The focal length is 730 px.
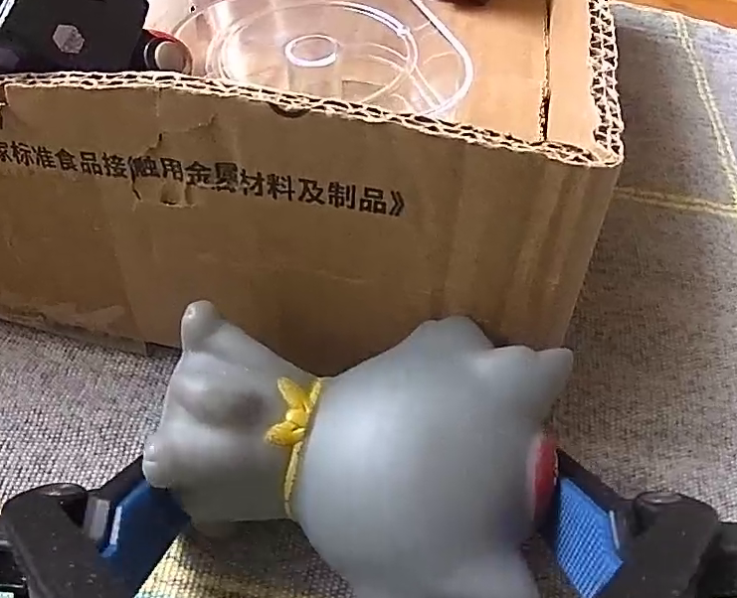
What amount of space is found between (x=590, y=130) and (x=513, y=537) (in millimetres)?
74

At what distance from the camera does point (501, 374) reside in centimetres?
12.2

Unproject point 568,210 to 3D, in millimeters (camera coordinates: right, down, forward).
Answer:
(35, -15, 126)

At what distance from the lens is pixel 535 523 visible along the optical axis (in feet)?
0.385

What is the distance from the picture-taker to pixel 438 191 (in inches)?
5.04

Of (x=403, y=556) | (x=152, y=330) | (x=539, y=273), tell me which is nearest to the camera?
(x=403, y=556)

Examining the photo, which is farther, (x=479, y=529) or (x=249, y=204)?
(x=249, y=204)

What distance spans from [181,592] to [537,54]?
9.07 inches

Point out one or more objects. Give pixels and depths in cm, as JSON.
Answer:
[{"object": "cardboard box", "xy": [191, 202], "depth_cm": 14.1}]

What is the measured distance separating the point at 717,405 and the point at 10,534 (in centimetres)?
17.0

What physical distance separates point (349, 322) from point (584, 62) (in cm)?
7.9

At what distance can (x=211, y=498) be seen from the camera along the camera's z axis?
11.7 centimetres

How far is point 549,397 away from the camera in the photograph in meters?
0.127

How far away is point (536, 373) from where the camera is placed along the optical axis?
0.125 metres

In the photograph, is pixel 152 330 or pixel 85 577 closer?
pixel 85 577

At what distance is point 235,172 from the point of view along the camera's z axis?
133mm

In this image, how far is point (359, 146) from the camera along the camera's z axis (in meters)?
0.124

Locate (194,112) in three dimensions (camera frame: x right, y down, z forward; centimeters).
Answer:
(-3.0, -3.3, 12.4)
